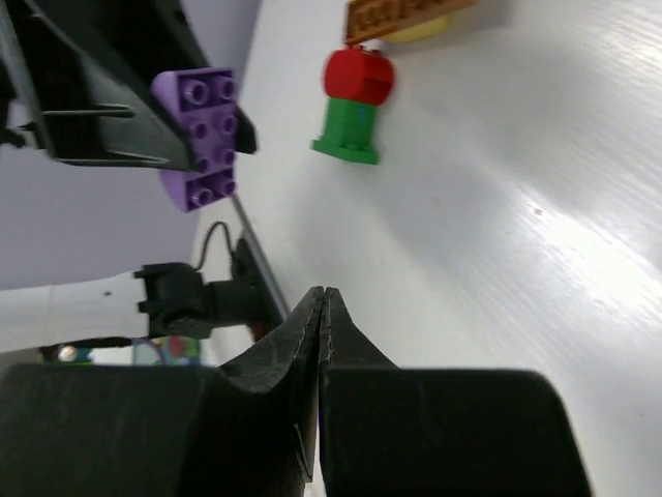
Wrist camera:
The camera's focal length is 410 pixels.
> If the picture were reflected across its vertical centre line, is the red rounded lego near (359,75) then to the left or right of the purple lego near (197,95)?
Left.
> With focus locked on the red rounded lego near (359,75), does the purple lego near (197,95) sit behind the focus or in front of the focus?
In front of the focus.
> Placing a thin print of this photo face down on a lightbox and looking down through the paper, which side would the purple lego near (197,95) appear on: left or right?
Right.
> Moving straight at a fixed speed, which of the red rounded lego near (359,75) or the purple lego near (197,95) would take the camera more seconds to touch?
The red rounded lego.
